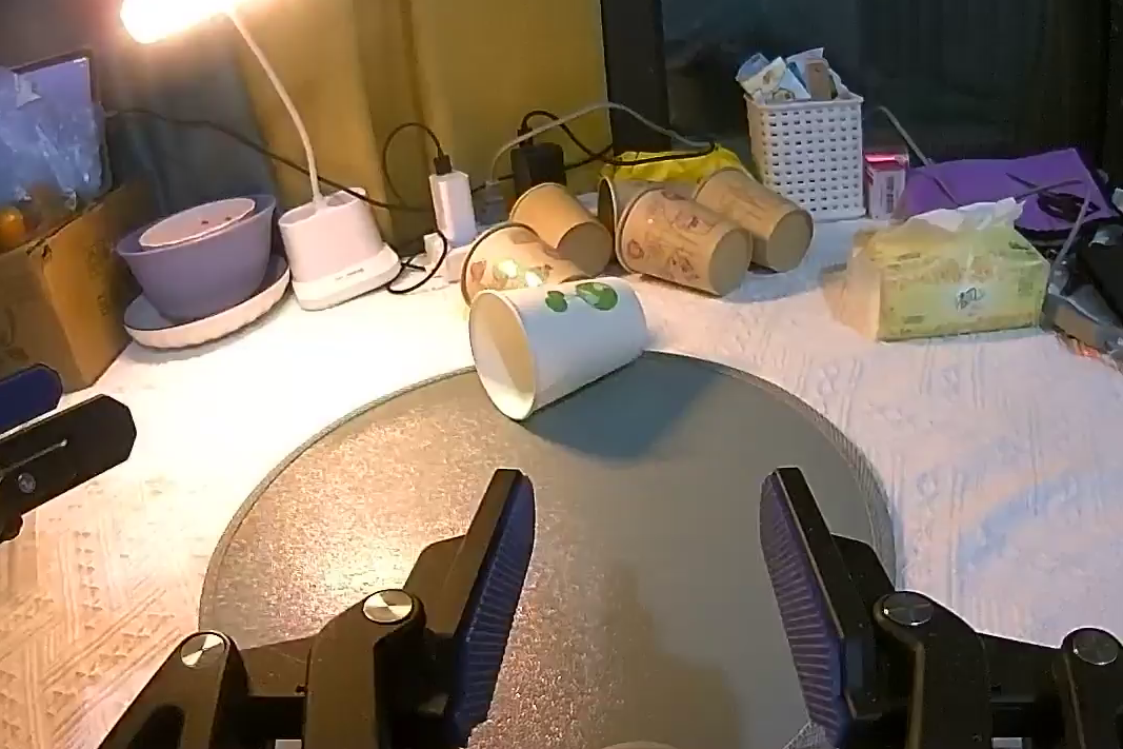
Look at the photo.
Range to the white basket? The image puts the white basket at a depth of 55.8 cm.
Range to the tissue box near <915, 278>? The image puts the tissue box near <915, 278> at a depth of 36.7 cm.
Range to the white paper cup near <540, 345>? The image puts the white paper cup near <540, 345> at a depth of 31.7 cm.
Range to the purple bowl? The image puts the purple bowl at a depth of 45.6 cm.
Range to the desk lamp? The image puts the desk lamp at a depth of 54.9 cm.
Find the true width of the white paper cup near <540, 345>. For the white paper cup near <540, 345>, the width is 5.7 cm.
